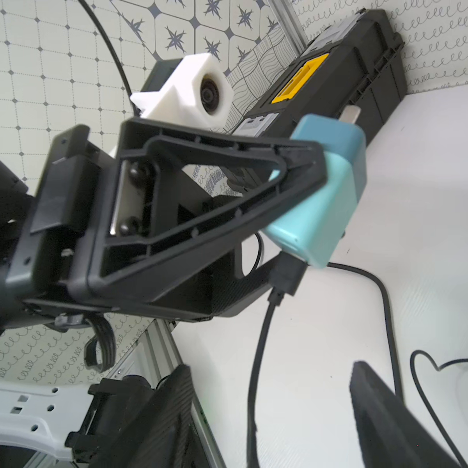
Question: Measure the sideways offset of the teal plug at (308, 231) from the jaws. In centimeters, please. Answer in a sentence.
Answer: The left/right gap between the gripper fingers and the teal plug at (308, 231) measures 1.2 cm to the right.

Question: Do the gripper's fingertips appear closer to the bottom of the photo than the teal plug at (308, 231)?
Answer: Yes.

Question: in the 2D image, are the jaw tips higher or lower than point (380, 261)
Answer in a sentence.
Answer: In the 2D image, the jaw tips appear lower than point (380, 261).

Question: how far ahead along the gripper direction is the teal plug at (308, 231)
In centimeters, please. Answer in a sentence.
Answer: The along-axis distance from the fingertips to the teal plug at (308, 231) works out to 1.5 cm.

